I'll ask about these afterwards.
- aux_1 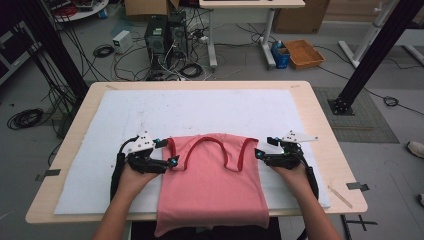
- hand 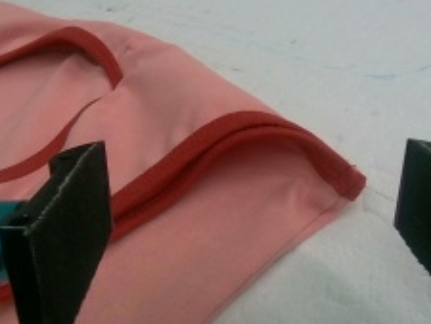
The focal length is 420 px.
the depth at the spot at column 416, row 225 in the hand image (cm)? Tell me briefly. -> I'd estimate 9.3 centimetres.
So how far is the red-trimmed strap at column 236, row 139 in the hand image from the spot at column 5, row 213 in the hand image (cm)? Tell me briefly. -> It's about 9.1 centimetres.
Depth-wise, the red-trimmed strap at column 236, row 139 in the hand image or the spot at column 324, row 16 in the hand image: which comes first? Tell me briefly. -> Closer: the red-trimmed strap at column 236, row 139 in the hand image
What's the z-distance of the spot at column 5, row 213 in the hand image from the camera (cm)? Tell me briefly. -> It's about 7.4 centimetres away.
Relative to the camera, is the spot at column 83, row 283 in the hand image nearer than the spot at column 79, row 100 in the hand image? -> yep
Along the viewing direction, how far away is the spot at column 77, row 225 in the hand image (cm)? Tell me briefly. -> Roughly 8.3 centimetres from the viewpoint.
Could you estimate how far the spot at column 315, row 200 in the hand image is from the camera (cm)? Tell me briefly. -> It's about 15.1 centimetres away.
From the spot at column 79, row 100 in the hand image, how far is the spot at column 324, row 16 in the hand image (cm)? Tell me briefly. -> approx 15.2 centimetres
